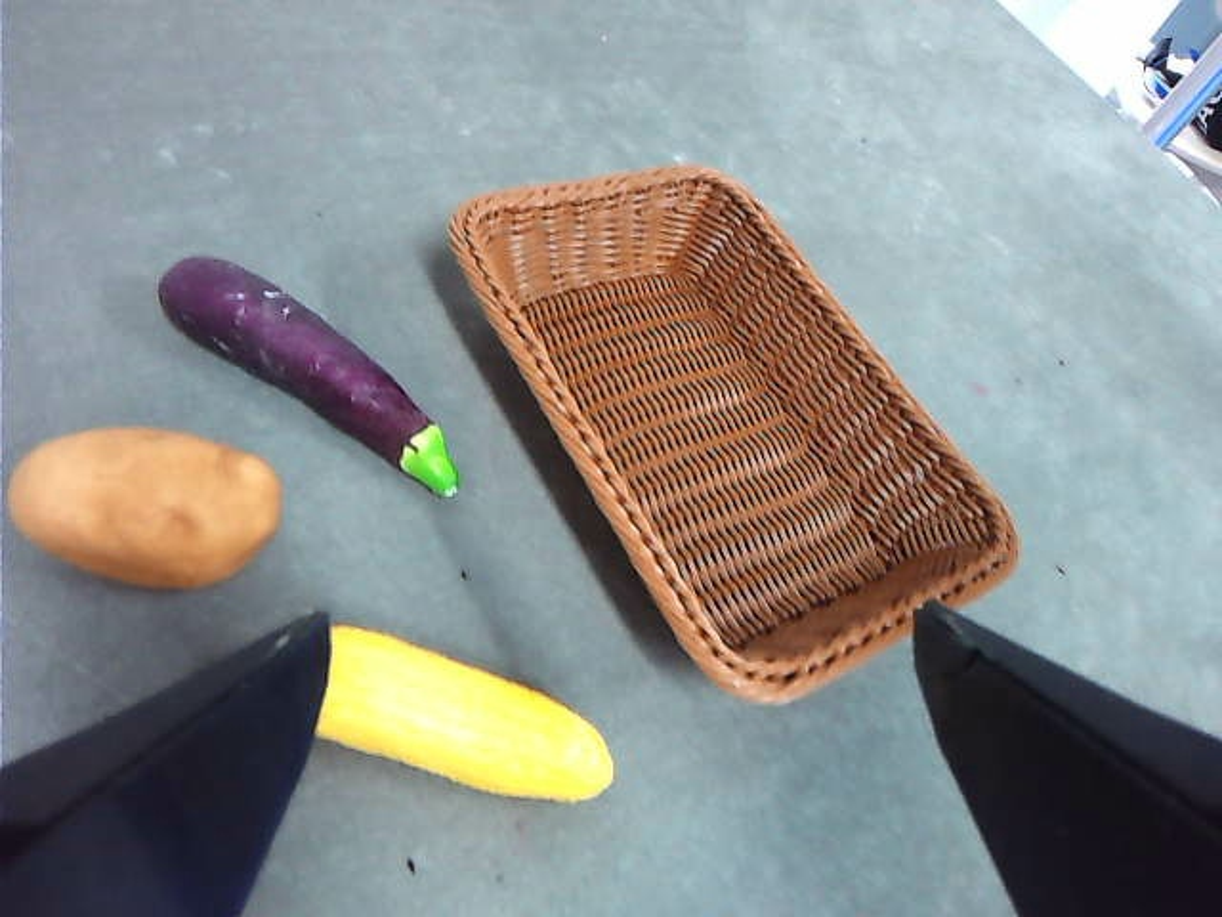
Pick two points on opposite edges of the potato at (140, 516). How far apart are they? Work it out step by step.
True span ≈ 5.8 cm
Edge pixels: (128, 581), (158, 431)
Span in the image = √((158 − 128)² + (581 − 431)²) = 153 px
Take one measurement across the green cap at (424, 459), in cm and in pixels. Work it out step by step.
True span ≈ 3.0 cm
Edge pixels: (415, 434), (438, 493)
Span in the image = √((438 − 415)² + (493 − 434)²) = 63 px
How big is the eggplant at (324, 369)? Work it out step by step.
True span ≈ 15.4 cm
Edge pixels: (168, 271), (445, 445)
Span in the image = √((445 − 168)² + (445 − 271)²) = 327 px
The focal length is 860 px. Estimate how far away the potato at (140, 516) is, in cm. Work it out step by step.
Depth = focal length × true span ÷ span in the image = 860 × 5.8 ÷ 153 = 32.6 cm
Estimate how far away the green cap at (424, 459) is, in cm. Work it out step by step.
Depth = focal length × true span ÷ span in the image = 860 × 3.0 ÷ 63 = 41.0 cm
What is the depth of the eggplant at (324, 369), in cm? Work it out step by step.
Depth = focal length × true span ÷ span in the image = 860 × 15.4 ÷ 327 = 40.5 cm
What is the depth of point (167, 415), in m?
0.405
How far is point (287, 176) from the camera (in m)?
0.515
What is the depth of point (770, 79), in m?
0.744
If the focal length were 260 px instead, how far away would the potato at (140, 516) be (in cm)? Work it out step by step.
Depth = focal length × true span ÷ span in the image = 260 × 5.8 ÷ 153 = 9.9 cm
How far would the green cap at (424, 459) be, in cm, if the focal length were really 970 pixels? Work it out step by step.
Depth = focal length × true span ÷ span in the image = 970 × 3.0 ÷ 63 = 46.2 cm
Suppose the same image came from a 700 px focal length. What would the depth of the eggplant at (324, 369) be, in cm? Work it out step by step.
Depth = focal length × true span ÷ span in the image = 700 × 15.4 ÷ 327 = 33.0 cm
